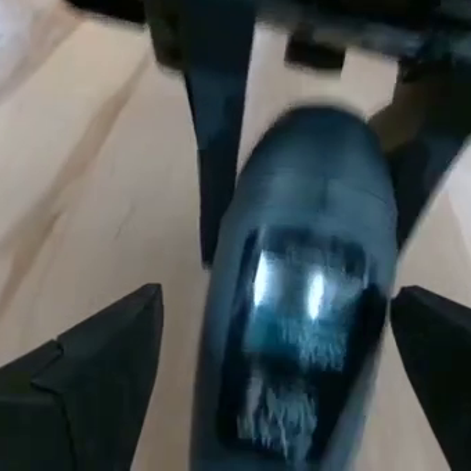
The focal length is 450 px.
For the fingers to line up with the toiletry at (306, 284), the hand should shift 0.7 cm to the right.
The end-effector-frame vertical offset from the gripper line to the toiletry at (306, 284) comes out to 0.7 cm up.
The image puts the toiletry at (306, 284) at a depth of 10.3 cm.
